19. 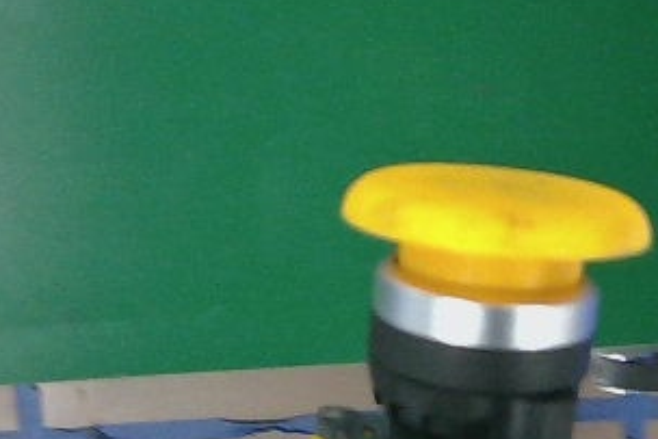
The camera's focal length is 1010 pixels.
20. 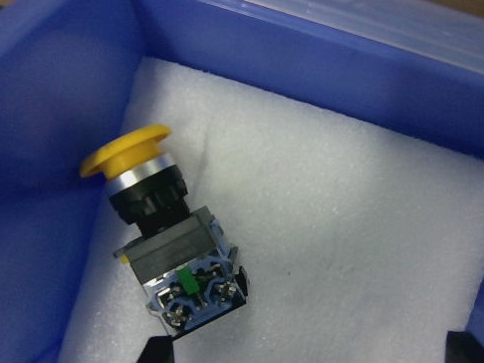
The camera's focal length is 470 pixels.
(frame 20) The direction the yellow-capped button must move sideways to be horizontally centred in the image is right.
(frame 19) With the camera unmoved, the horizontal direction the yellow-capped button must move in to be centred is left.
